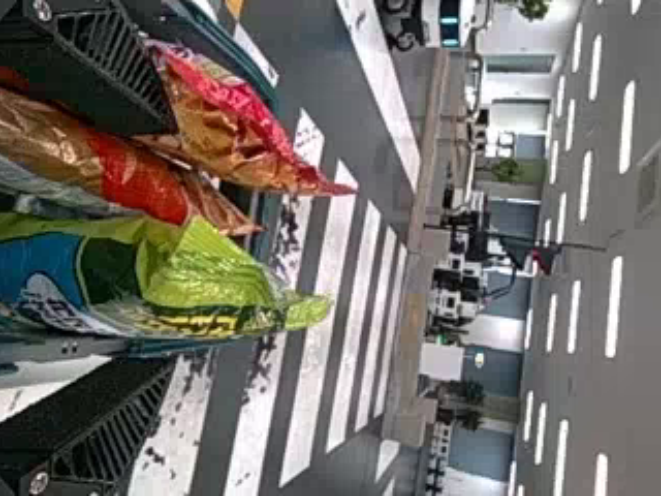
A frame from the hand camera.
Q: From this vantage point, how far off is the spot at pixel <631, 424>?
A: The camera is 449.2 centimetres from the spot at pixel <631, 424>.
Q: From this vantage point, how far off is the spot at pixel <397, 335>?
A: The camera is 640.7 centimetres from the spot at pixel <397, 335>.
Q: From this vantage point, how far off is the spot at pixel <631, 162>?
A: The camera is 563.0 centimetres from the spot at pixel <631, 162>.
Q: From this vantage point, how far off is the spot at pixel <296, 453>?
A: The camera is 310.3 centimetres from the spot at pixel <296, 453>.
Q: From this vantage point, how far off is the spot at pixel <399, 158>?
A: The camera is 519.3 centimetres from the spot at pixel <399, 158>.
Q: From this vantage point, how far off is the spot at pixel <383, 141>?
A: The camera is 434.0 centimetres from the spot at pixel <383, 141>.
